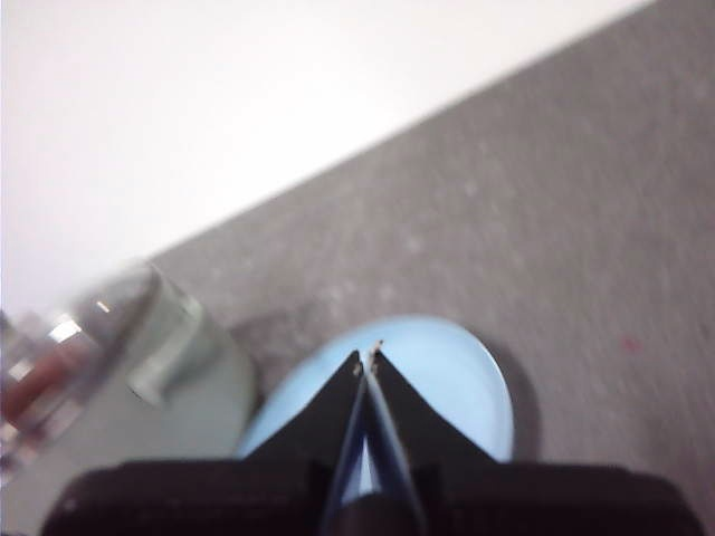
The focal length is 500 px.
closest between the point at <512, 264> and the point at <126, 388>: point at <126, 388>
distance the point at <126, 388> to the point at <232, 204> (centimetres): 65
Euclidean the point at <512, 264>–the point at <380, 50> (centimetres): 46
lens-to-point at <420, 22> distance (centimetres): 70
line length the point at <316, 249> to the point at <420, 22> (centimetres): 35
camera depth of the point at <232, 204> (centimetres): 93
